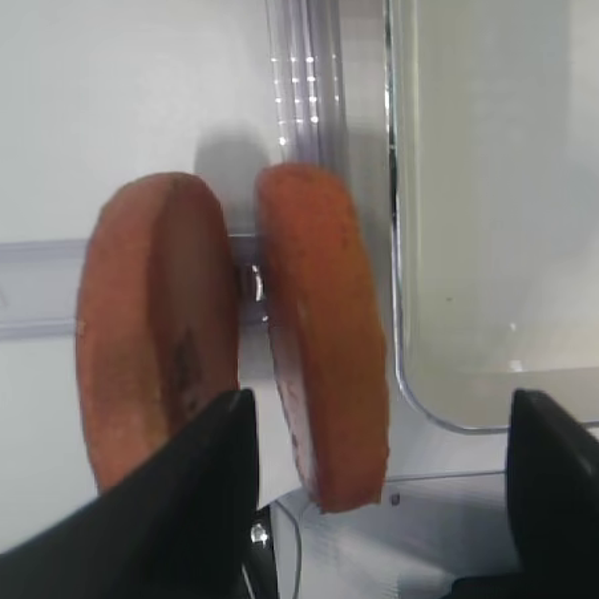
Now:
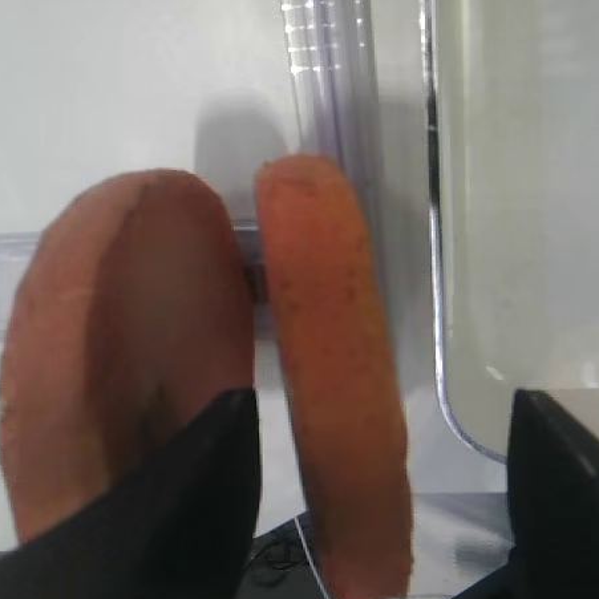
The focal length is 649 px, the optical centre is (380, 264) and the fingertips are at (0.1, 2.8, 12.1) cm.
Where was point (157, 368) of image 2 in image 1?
[186, 317]
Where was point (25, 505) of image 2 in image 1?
[98, 403]
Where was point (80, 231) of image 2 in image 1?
[133, 205]
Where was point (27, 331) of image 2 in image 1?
[99, 270]
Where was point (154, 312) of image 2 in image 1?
[183, 275]
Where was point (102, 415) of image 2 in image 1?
[156, 336]
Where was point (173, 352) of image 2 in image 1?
[194, 310]
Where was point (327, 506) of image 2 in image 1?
[325, 403]
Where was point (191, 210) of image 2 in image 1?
[204, 207]
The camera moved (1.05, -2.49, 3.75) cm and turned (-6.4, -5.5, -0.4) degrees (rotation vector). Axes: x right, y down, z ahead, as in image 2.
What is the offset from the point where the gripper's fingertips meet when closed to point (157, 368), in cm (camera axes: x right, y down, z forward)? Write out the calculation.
Match in image 1: (186, 317)
Lens distortion: small
Corrected for the turn = (186, 317) rotated by (6.4, 5.5, 0.4) degrees = (253, 243)
Parallax in y = 243 − 368 = -125 px
Pixels from centre = 243 − 264 = -21 px
Depth = (focal length × move down − pixels from centre × move ahead) / parallax = (649 × (-2.49) − (-21) × 3.75) / (-125) = (-1616.01 − (-78.75)) / (-125) = -1537.26 / (-125) = 12.3 cm
Right of the camera = (x − centre x) × depth / focal length = (157 − 380) × 12.3 / 649 = -4.2 cm
Down from the camera = (y − centre y) × depth / focal length = (368 − 264) × 12.3 / 649 = 2.0 cm
Offset = (right, down, depth) − fingertips = (-4.2, 2.0, 12.3) − (0.1, 2.8, 12.1) = (-4.3, -0.8, 0.2) cm
Between the fingers? maybe
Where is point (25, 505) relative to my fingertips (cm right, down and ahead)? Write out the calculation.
Match in image 1: (98, 403)
Lens distortion: small
Corrected for the turn = (98, 403) rotated by (6.4, 5.5, 0.4) degrees = (173, 323)
Parallax in y = 323 − 505 = -182 px
Pixels from centre = 323 − 264 = 59 px
Depth = (focal length × move down − pixels from centre × move ahead) / parallax = (649 × (-2.49) − 59 × 3.75) / (-182) = (-1616.01 − 221.25) / (-182) = -1837.26 / (-182) = 10.1 cm
Right of the camera = (x − centre x) × depth / focal length = (25 − 380) × 10.1 / 649 = -5.5 cm
Down from the camera = (y − centre y) × depth / focal length = (505 − 264) × 10.1 / 649 = 3.8 cm
Offset = (right, down, depth) − fingertips = (-5.5, 3.8, 10.1) − (0.1, 2.8, 12.1) = (-5.6, 1.0, -2.0) cm
Between the fingers? no
